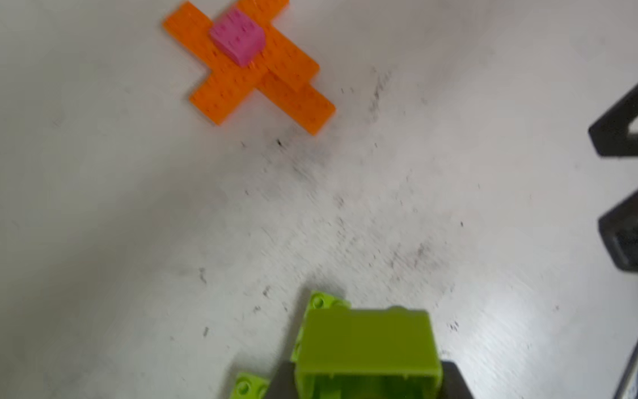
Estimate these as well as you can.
Input: I'd like the distance from the camera to the table seen at [2, 192]. In cm, please. Digits only.
Output: 33.0
Input: Find which of point [485, 381] and point [107, 112] lies farther from the camera.
Output: point [107, 112]
Input: how far behind point [636, 372], depth-wise, is point [568, 68] (cm)? Digits only.
Output: 5.5
Input: Distance between point [485, 381] and the table seen at [2, 192] please
In cm, please. Digits only.
Output: 40.2
